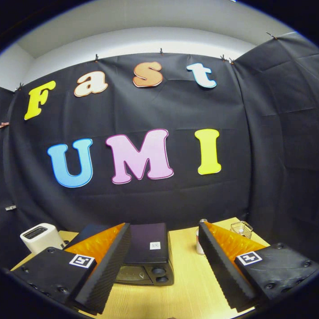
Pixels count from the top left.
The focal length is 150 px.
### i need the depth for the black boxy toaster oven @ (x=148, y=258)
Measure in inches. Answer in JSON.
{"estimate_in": 11}

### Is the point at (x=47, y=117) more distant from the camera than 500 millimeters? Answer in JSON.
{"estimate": true}

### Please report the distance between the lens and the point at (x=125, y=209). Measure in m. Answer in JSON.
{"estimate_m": 0.79}

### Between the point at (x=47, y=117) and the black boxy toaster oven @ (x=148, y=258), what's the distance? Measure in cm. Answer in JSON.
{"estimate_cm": 105}

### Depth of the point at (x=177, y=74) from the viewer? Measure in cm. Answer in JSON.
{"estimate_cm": 87}

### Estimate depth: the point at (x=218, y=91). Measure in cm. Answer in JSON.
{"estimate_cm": 90}

